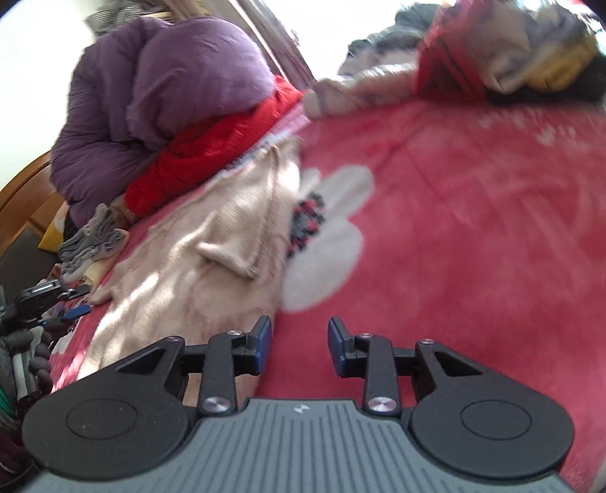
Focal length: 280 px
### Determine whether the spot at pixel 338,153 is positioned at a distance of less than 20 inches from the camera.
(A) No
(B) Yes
(B)

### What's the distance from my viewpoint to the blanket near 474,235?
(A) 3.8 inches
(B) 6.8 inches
(B)

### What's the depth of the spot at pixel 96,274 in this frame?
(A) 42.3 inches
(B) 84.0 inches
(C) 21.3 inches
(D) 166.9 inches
(C)

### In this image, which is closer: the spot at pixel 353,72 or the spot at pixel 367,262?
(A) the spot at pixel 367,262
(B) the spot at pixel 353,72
(A)

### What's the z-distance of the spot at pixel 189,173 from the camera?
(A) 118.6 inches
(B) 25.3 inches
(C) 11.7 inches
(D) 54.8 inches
(B)

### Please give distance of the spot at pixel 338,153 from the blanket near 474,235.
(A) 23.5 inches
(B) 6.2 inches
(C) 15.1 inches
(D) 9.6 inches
(D)

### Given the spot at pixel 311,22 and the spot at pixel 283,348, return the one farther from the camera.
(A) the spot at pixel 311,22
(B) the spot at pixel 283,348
(A)

